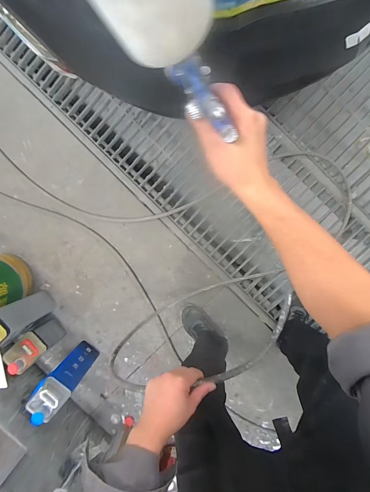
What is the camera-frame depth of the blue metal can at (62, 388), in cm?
102.8
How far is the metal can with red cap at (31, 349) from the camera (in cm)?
106.7
